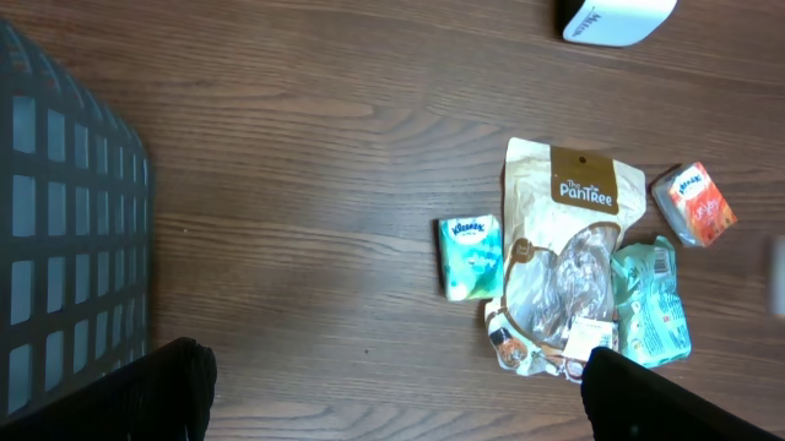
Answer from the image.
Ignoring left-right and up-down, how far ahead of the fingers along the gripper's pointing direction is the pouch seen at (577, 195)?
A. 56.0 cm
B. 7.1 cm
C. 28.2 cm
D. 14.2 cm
C.
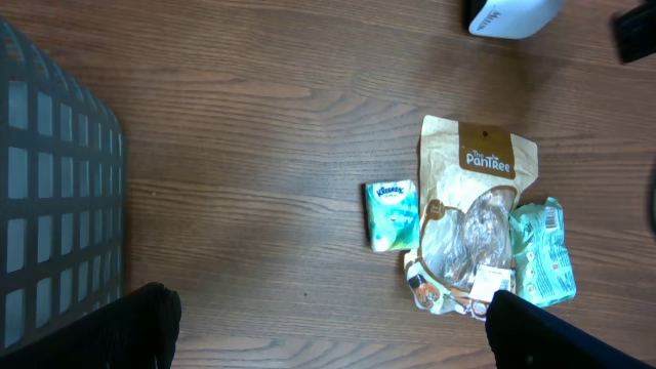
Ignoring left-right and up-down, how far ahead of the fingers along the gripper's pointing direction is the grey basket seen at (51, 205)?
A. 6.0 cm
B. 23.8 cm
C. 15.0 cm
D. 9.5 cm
D.
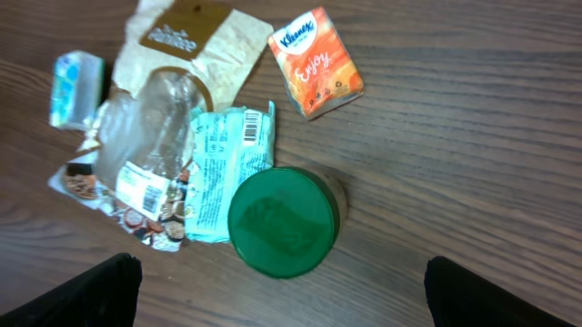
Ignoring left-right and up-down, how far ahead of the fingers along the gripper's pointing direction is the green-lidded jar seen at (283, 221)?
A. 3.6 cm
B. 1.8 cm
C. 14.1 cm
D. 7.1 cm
D.
